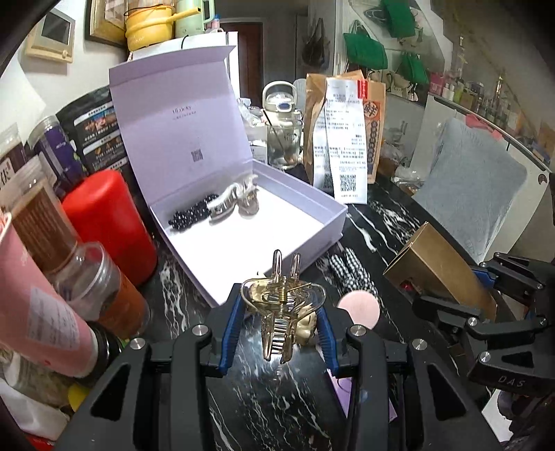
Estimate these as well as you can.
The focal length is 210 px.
Q1. depth from camera for the spot at pixel [443, 189]
A1. 27.2 in

Q2. Would you say the spot at pixel [151, 164] lies more than 24 in from where the camera is?
A2. no

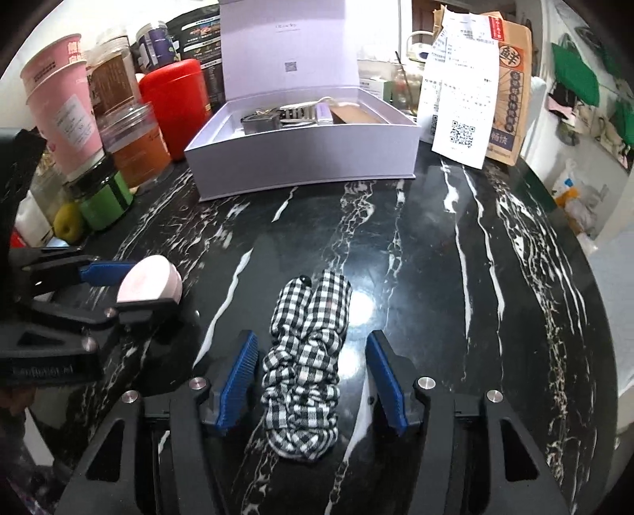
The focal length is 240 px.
Q3. depth from camera for the orange jar seen at [132, 146]
A3. 8.3 in

Q4. Would you say the red canister seen at [176, 102] lies more than 5 in from where the camera is?
A4. yes

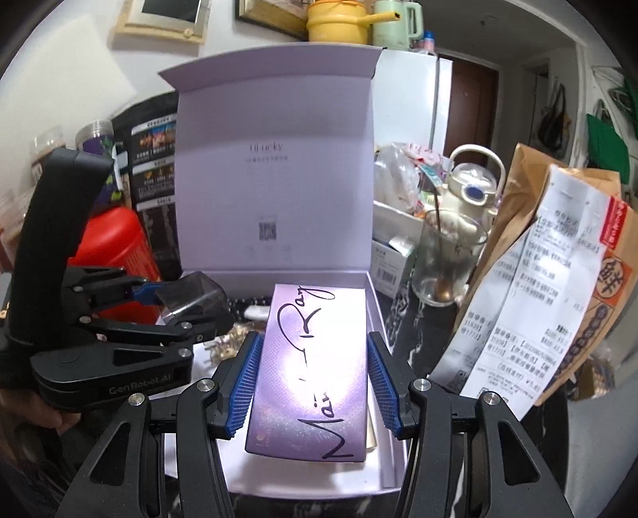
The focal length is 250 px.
Q5. depth from camera for the spot at pixel [385, 235]
A5. 11.9 in

Q6. Would you say the gift box seen at [352, 325] lies more than 2.5 in from where the camera is?
A6. yes

